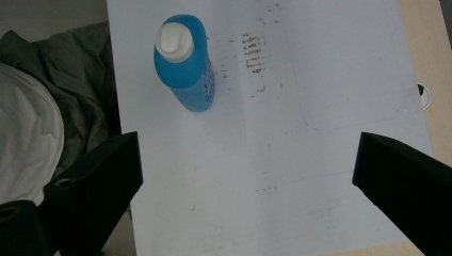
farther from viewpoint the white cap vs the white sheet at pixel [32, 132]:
white sheet
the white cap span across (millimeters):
31
